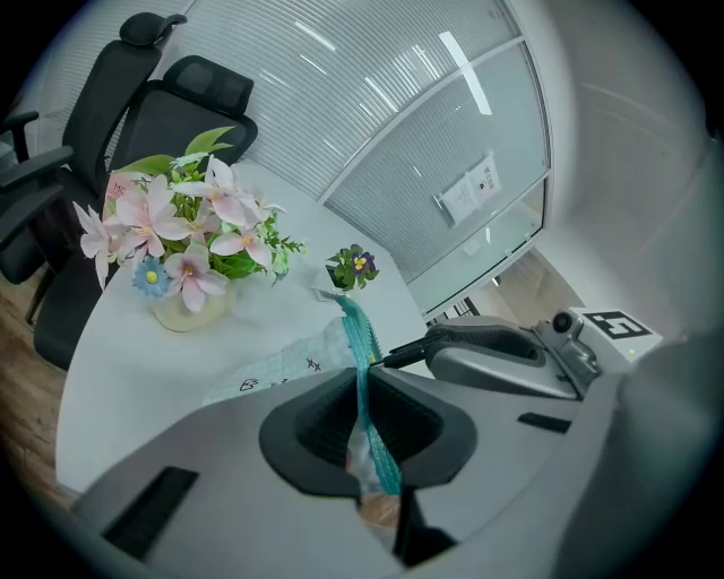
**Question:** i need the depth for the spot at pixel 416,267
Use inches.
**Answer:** Roughly 57.1 inches

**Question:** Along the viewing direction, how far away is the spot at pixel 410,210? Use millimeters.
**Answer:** Roughly 1012 millimeters

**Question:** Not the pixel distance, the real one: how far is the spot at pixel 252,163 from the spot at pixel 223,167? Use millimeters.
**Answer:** Roughly 723 millimeters

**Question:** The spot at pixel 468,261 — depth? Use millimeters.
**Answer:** Roughly 1677 millimeters

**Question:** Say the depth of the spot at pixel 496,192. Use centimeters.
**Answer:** Roughly 99.5 centimeters

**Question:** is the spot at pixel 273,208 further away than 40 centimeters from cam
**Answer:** No

